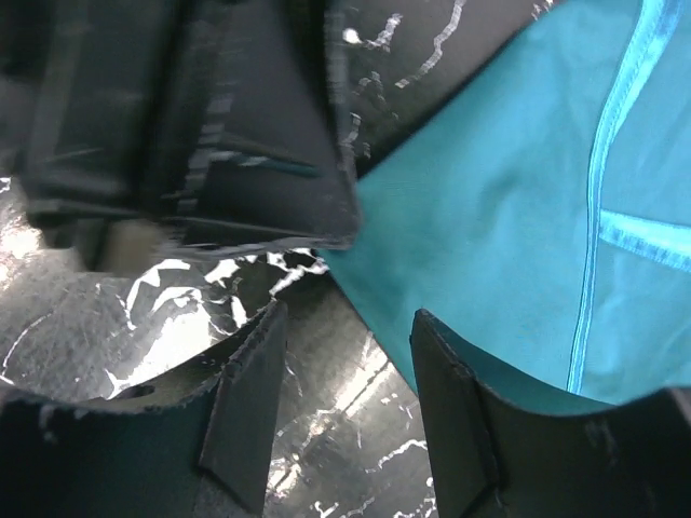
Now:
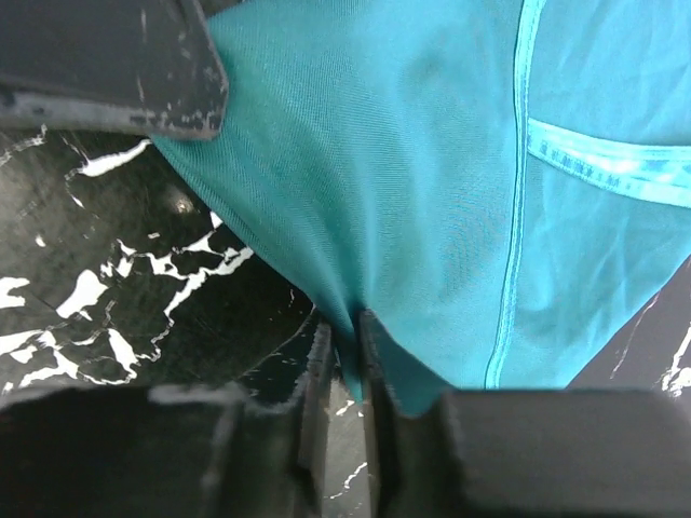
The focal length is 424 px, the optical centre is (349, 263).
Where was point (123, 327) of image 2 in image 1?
[242, 296]
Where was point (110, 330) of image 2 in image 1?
[234, 297]
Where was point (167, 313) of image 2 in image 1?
[272, 293]
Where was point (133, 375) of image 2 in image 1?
hidden
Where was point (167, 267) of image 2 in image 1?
[278, 260]
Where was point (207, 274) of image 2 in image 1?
[305, 271]
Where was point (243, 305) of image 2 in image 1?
[325, 299]
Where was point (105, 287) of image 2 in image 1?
[237, 267]
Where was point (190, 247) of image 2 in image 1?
[296, 249]
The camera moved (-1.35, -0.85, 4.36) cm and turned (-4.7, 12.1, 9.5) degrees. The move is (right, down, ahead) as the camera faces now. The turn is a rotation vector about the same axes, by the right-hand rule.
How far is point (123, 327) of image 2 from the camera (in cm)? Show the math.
In image 1: (242, 296)
Lens distortion: small
With the camera's turn undone = (242, 296) rotated by (4.7, -12.1, -9.5) degrees = (146, 289)
Shift in y = 289 − 327 = -38 px
Pixels from centre = 289 − 263 = 26 px
Depth = (focal length × move down − pixels from centre × move ahead) ÷ shift = (424 × (-0.85) − 26 × 4.36) ÷ (-38) = (-360.4 − 113.36) ÷ (-38) = -473.76 ÷ (-38) = 12.5 cm
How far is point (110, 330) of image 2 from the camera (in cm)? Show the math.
In image 1: (234, 297)
Lens distortion: small
With the camera's turn undone = (234, 297) rotated by (4.7, -12.1, -9.5) degrees = (137, 291)
Shift in y = 291 − 330 = -39 px
Pixels from centre = 291 − 263 = 28 px
Depth = (focal length × move down − pixels from centre × move ahead) ÷ shift = (424 × (-0.85) − 28 × 4.36) ÷ (-39) = (-360.4 − 122.08) ÷ (-39) = -482.48 ÷ (-39) = 12.4 cm
